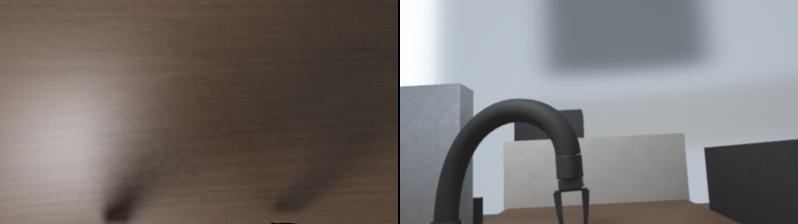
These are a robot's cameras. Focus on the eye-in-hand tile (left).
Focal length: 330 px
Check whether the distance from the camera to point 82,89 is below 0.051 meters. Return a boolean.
false
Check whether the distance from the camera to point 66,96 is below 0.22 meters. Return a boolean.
true
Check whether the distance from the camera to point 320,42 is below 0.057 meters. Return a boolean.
false
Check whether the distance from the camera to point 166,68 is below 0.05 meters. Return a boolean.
false
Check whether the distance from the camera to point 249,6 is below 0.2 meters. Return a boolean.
true
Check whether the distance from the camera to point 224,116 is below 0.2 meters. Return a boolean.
true
